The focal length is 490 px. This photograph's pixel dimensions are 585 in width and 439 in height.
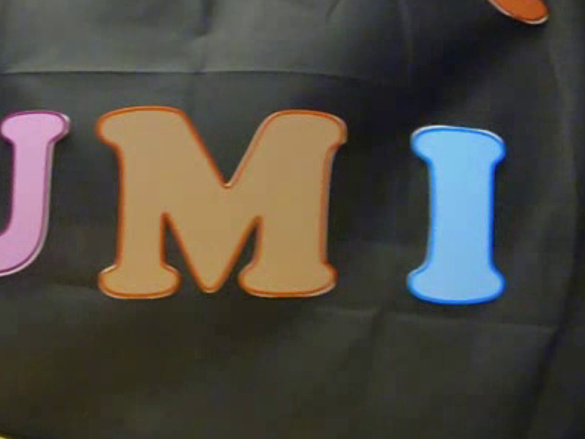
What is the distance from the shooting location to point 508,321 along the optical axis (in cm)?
70.4

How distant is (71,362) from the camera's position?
66.3 cm

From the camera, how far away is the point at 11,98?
28.29 inches

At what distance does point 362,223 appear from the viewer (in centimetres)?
71.9

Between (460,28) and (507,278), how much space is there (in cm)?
48.2

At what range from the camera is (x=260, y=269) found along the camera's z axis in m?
0.697

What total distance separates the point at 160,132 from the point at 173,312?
31.1 cm

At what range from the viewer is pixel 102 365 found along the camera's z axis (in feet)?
2.184

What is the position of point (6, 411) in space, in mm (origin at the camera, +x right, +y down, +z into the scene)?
(-456, 363, 643)

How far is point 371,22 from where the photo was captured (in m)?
0.785

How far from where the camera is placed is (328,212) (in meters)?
0.719

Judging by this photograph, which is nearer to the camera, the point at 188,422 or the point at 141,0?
the point at 188,422

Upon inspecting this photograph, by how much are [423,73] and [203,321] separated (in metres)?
0.577

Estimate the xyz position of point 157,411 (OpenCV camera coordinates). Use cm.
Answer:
(-18.9, 32.7, 66.1)

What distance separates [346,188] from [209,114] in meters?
0.239

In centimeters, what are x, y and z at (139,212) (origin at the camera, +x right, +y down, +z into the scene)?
(-22.6, -1.5, 70.1)

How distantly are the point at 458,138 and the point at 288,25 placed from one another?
33.5 centimetres

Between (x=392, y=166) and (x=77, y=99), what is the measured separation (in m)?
0.510

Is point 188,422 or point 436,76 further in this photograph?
point 436,76

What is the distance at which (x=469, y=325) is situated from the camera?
70.1 centimetres
